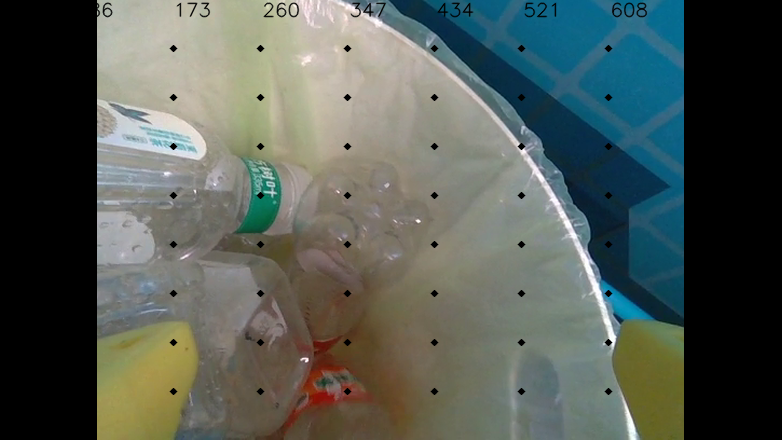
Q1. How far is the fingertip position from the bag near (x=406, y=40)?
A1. 4.4 inches

